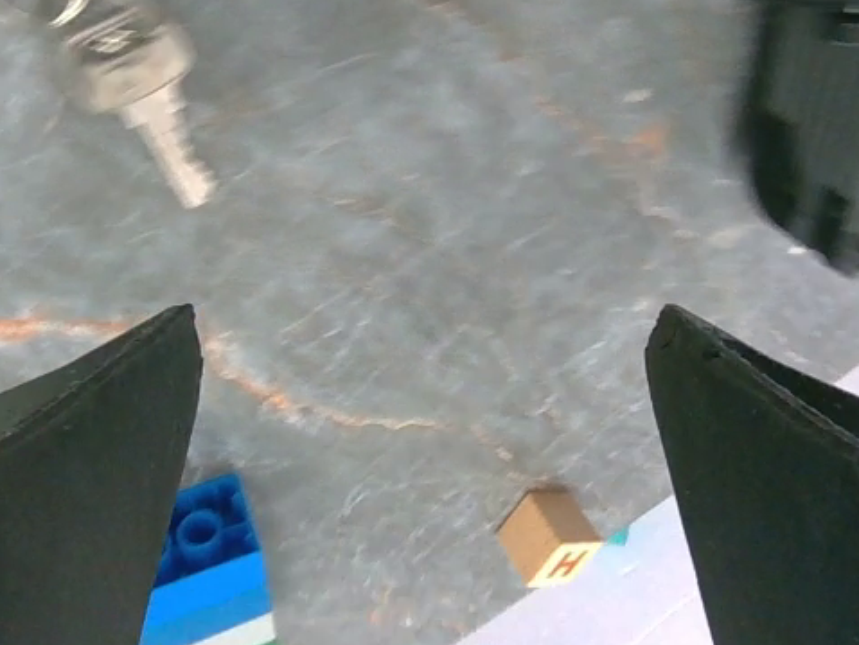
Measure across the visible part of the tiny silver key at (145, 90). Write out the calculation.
Real span ~ 2.3 cm
Endpoints: (121, 117), (191, 44)
Span in pixels = sqrt((191 - 121)**2 + (117 - 44)**2) = 101 px
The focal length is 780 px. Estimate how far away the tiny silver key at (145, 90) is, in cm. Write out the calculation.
Depth = focal length * real span / span in pixels = 780 * 2.3 / 101 = 17.8 cm
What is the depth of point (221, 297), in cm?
21.6
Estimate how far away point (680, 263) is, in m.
0.306
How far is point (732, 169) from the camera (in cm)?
28.5
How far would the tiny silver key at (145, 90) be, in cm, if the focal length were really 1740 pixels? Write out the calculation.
Depth = focal length * real span / span in pixels = 1740 * 2.3 / 101 = 39.6 cm
